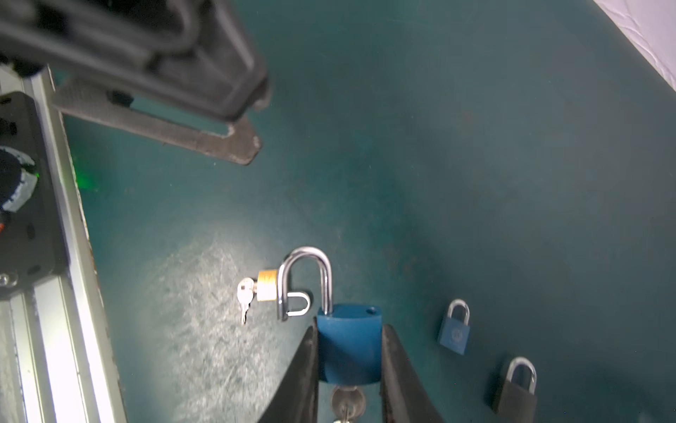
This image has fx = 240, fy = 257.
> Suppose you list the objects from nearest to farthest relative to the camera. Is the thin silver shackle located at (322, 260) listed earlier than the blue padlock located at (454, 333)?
Yes
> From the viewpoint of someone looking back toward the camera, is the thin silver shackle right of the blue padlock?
Yes
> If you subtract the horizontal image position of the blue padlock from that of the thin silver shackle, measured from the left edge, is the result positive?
No
